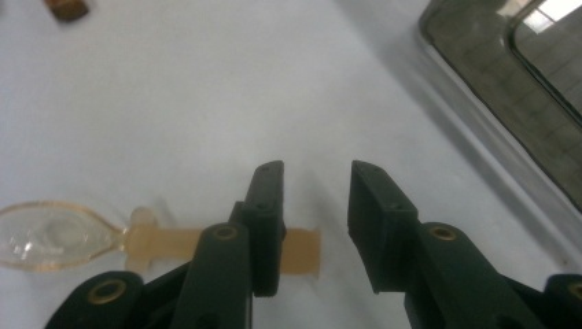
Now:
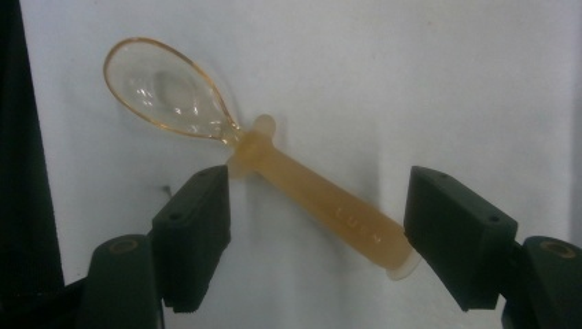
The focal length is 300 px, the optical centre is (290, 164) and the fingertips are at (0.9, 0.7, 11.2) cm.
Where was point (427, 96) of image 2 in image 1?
[264, 118]
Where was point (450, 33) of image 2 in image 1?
[253, 68]
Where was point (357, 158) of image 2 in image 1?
[239, 195]
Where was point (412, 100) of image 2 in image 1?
[255, 128]
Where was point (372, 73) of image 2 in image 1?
[212, 128]
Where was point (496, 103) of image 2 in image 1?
[322, 90]
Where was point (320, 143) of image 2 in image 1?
[201, 202]
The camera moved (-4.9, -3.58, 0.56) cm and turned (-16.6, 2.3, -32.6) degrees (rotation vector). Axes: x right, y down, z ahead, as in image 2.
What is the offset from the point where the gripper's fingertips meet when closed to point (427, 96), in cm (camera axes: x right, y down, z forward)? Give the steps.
In image 1: (264, 118)
Lens distortion: small
With the camera's turn undone = (264, 118) rotated by (16.6, -2.3, 32.6) degrees = (307, 15)
Parallax in x = 307 − 427 = -120 px
Pixels from centre = 307 − 290 = 17 px
Depth = (focal length × move right − pixels from centre × move ahead) / parallax = (300 × (-4.9) − 17 × 0.56) / (-120) = (-1470 − 9.52) / (-120) = -1479.52 / (-120) = 12.3 cm
Right of the camera = (x − centre x) × depth / focal length = (427 − 290) × 12.3 / 300 = 5.6 cm
Down from the camera = (y − centre y) × depth / focal length = (96 − 164) × 12.3 / 300 = -2.8 cm
From the fingertips = (right, down, depth) − fingertips = (5.6, -2.8, 12.3) − (0.9, 0.7, 11.2) = (4.7, -3.5, 1.1) cm
Between the fingers? no
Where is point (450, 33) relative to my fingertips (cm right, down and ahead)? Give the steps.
In image 1: (253, 68)
Lens distortion: small
With the camera's turn undone = (253, 68) rotated by (16.6, -2.3, 32.6) degrees = (328, -46)
Parallax in x = 328 − 450 = -122 px
Pixels from centre = 328 − 290 = 38 px
Depth = (focal length × move right − pixels from centre × move ahead) / parallax = (300 × (-4.9) − 38 × 0.56) / (-122) = (-1470 − 21.28) / (-122) = -1491.28 / (-122) = 12.2 cm
Right of the camera = (x − centre x) × depth / focal length = (450 − 290) × 12.2 / 300 = 6.5 cm
Down from the camera = (y − centre y) × depth / focal length = (33 − 164) × 12.2 / 300 = -5.3 cm
From the fingertips = (right, down, depth) − fingertips = (6.5, -5.3, 12.2) − (0.9, 0.7, 11.2) = (5.6, -6.0, 1.0) cm
Between the fingers? no
